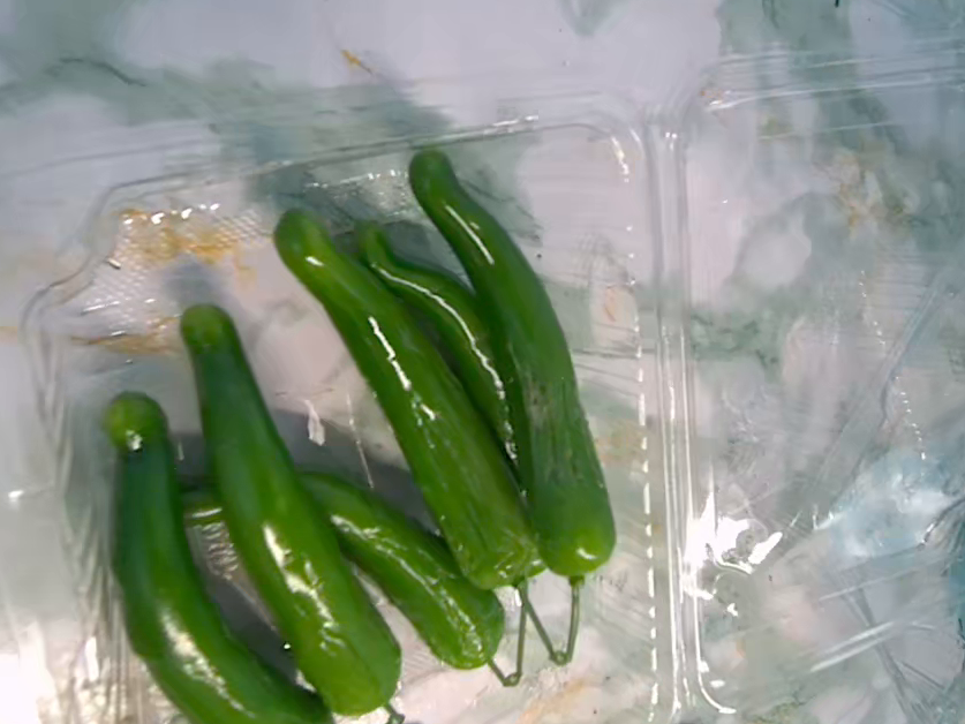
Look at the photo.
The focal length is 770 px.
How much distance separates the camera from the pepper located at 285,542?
~169 millimetres
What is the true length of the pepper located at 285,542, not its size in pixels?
~97 millimetres
